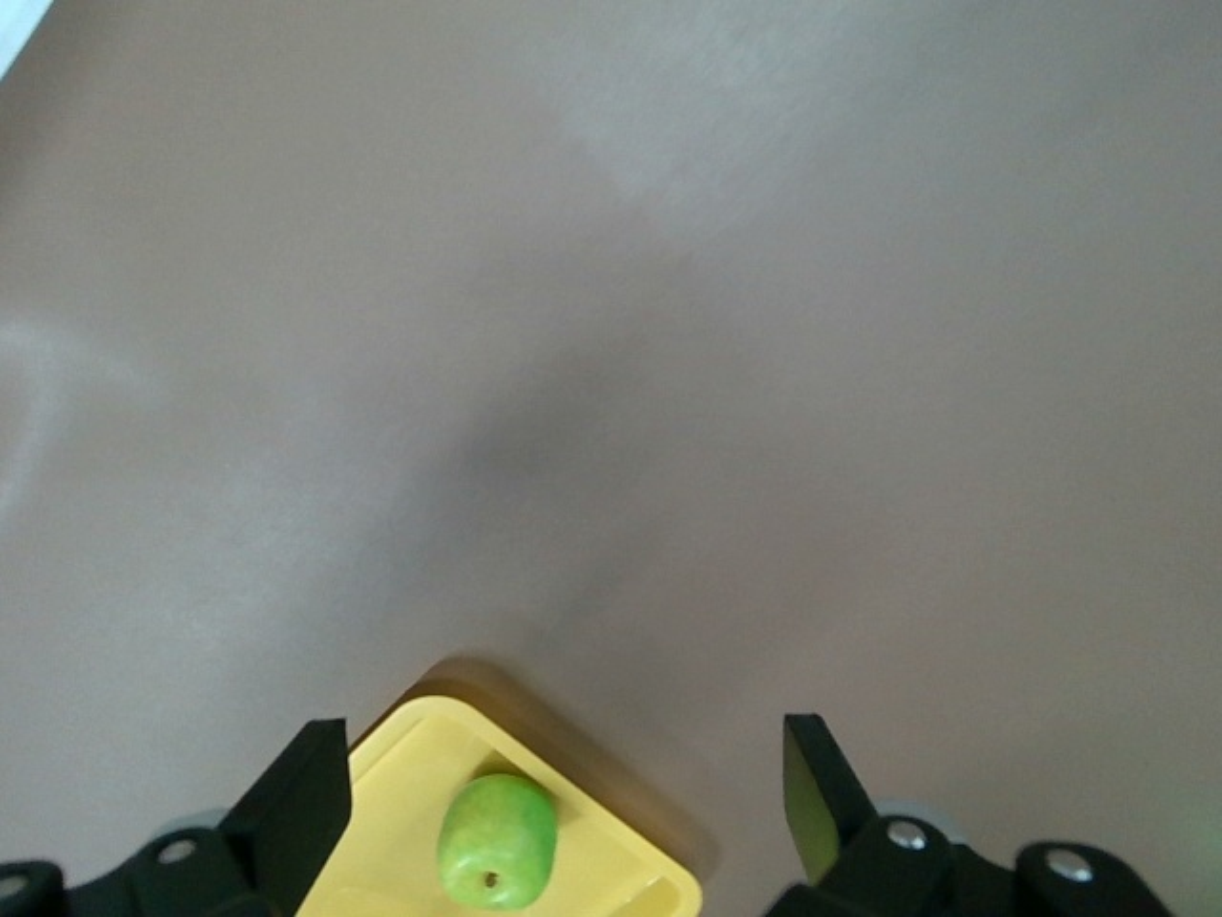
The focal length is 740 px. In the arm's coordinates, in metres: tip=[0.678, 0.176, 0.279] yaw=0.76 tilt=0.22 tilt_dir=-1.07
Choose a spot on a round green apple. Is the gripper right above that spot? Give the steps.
Round green apple: pixel (499, 830)
Spot straight below the gripper: (619, 407)
Error right in the picture ~ -0.074 m
Error up in the picture ~ -0.255 m
Picture right, in the arm's axes = (cos(yaw), sin(yaw)) = (cos(0.76), sin(0.76)) = (0.725, 0.689)
Picture up, in the arm's axes = (-sin(yaw), cos(yaw)) = (-0.689, 0.725)
Move = error right * picture right + error up * picture up = -0.074 * (0.725, 0.689) + (-0.255) * (-0.689, 0.725) = (0.122, -0.236) m
Target = tip + move = (0.678, 0.176) + (0.122, -0.236) = (0.800, -0.060) m
Length of the move = sqrt(0.122**2 + (-0.236)**2) = 0.266 m
Lined up (within 0.02 m)? 0.266 >= 0.02, so no
